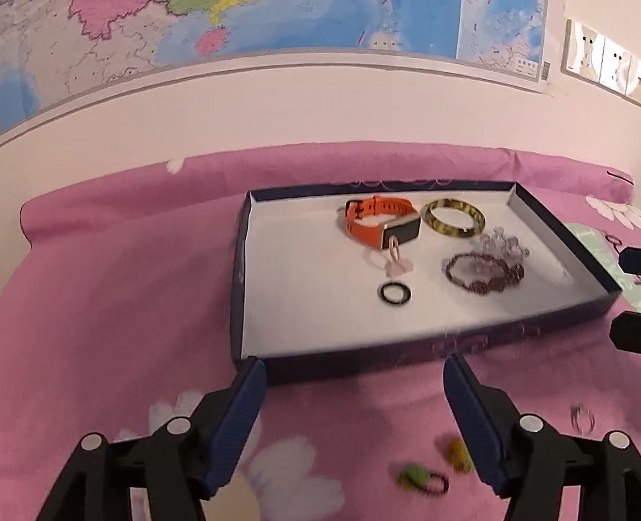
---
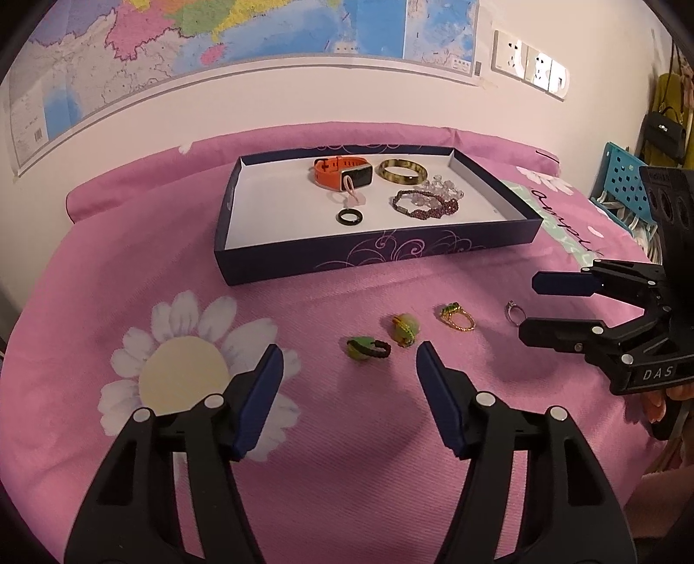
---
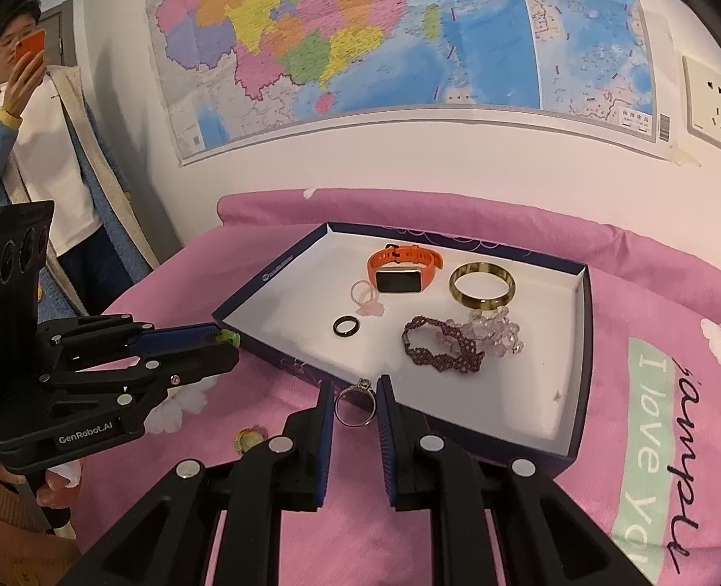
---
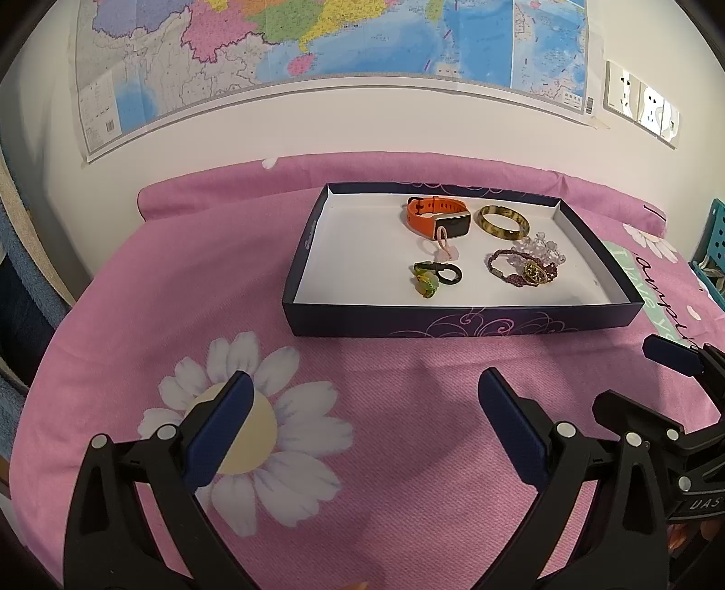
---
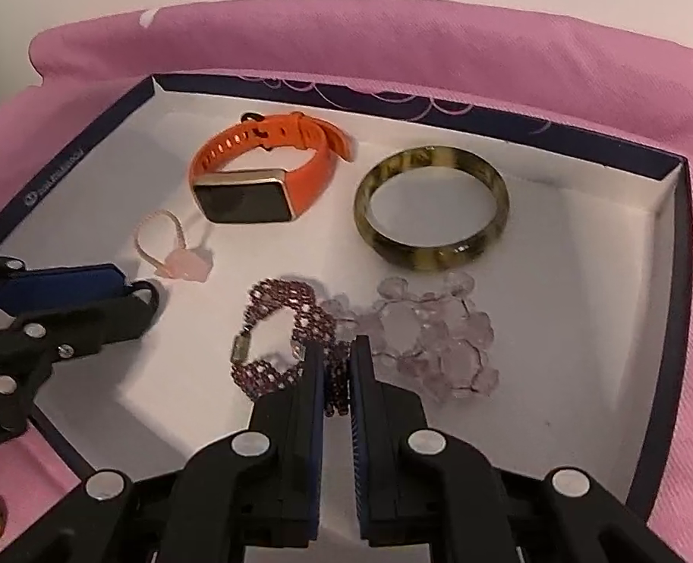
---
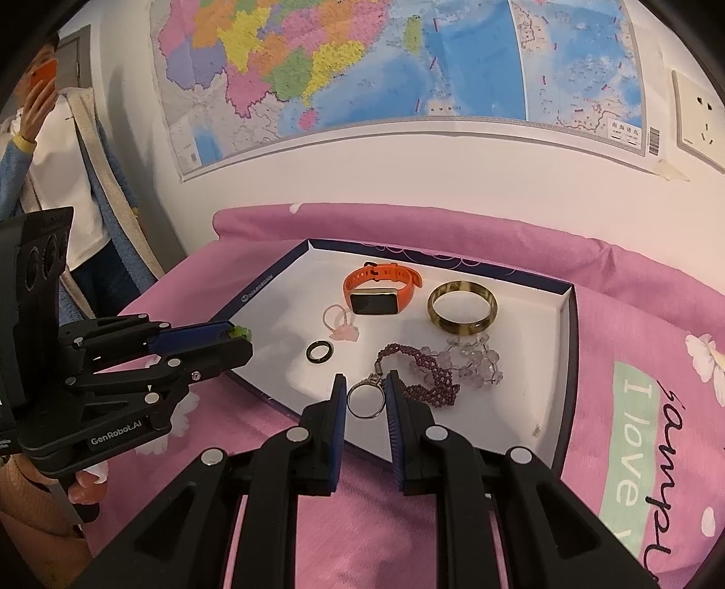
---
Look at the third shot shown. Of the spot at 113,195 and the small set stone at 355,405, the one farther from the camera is the spot at 113,195.
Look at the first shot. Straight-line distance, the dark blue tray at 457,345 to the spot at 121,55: 430 mm.
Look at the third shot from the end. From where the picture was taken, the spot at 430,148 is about 341 mm away.
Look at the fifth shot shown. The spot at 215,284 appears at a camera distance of 184 mm.
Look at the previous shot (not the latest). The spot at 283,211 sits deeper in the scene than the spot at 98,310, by 37 mm.
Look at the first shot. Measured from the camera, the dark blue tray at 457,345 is 176 mm away.
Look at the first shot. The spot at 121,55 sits 264 mm from the camera.
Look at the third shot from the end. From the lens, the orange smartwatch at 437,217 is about 243 mm away.
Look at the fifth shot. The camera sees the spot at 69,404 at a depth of 161 mm.
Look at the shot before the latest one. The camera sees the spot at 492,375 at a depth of 134 mm.
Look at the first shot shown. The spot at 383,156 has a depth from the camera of 365 mm.
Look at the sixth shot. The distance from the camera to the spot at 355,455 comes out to 155 mm.
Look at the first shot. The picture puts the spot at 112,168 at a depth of 345 mm.
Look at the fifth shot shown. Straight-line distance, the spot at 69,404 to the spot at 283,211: 121 mm.
